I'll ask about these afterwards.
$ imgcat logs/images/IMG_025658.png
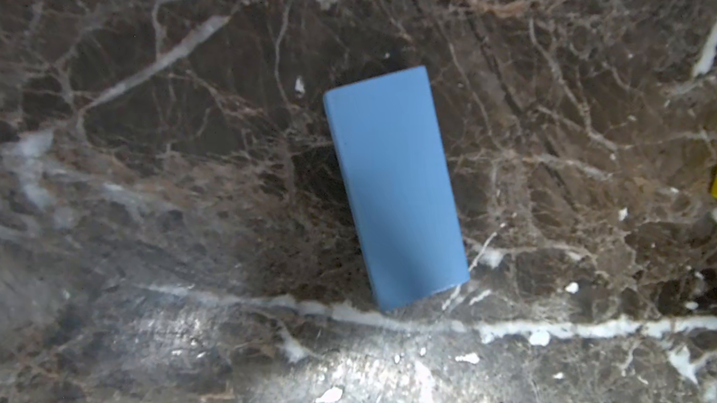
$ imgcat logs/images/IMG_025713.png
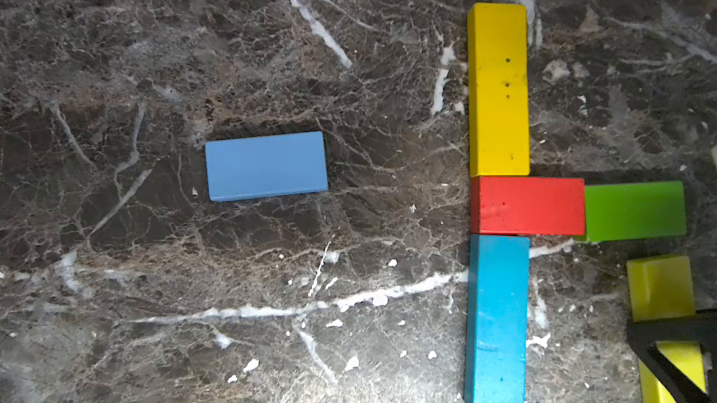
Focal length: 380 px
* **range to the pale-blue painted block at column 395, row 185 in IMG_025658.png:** 10.8 cm.
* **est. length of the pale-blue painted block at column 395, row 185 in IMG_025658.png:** 6.0 cm.
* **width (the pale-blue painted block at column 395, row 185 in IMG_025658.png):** 2.9 cm.
